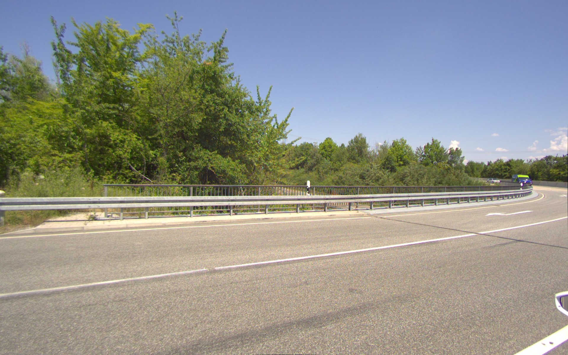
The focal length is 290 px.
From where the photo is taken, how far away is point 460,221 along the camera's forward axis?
420 inches

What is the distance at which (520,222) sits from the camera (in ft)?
35.6

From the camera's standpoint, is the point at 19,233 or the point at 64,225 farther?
the point at 64,225

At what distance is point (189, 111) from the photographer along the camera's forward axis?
14612 millimetres

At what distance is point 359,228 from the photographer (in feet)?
28.6

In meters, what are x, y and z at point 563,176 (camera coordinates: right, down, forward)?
(71.58, -0.82, 75.22)

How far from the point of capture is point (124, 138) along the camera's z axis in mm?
14149

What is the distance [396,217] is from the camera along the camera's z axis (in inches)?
440

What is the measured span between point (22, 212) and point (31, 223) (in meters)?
0.66

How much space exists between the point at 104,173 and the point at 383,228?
12259 millimetres

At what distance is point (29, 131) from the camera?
12.6 meters

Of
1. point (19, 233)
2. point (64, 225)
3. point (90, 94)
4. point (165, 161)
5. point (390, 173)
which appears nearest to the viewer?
point (19, 233)

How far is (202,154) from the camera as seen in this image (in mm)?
14928

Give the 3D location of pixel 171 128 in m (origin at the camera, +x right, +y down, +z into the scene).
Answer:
(-6.23, -2.64, 15.76)

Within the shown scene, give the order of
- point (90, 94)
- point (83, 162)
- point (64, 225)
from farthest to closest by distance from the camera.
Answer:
point (83, 162), point (90, 94), point (64, 225)

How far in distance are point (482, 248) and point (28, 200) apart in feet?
37.2

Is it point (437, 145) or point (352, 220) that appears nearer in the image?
point (352, 220)

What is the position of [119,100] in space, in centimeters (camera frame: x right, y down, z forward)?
(-894, -410, 1565)

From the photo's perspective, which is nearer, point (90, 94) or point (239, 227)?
point (239, 227)

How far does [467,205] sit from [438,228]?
30.6 feet

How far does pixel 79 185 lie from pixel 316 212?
7.90 metres

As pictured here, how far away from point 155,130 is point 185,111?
197 cm

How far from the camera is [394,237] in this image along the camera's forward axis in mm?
7557
